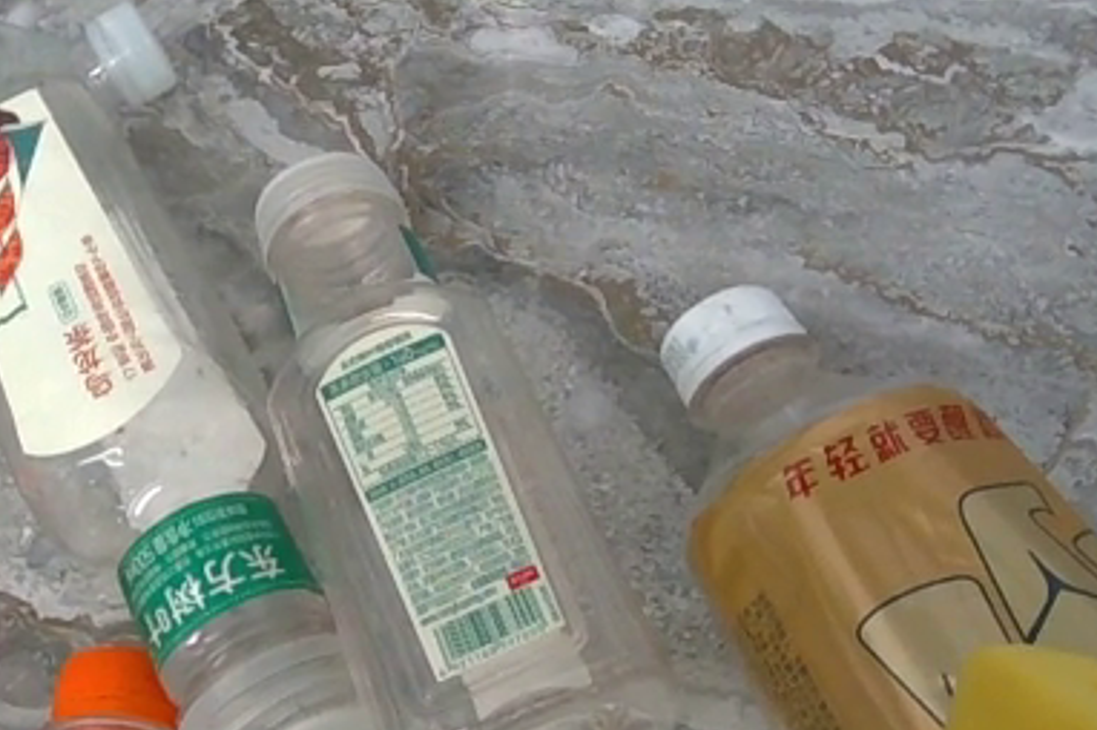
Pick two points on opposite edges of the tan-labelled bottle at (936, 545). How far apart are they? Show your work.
Physical size ≈ 6.2 cm
Endpoints: (768, 696), (1029, 463)
Apparent size = sqrt((1029 - 768)^2 + (696 - 463)^2) = 350 px
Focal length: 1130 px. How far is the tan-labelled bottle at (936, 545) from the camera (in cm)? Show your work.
Distance from the camera = focal length * physical size / apparent size = 1130 * 6.2 / 350 = 20.0 cm
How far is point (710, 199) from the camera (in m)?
0.312
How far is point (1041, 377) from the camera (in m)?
0.258
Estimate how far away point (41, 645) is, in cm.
29.7
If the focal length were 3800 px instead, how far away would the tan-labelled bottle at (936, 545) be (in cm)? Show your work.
Distance from the camera = focal length * physical size / apparent size = 3800 * 6.2 / 350 = 67.3 cm
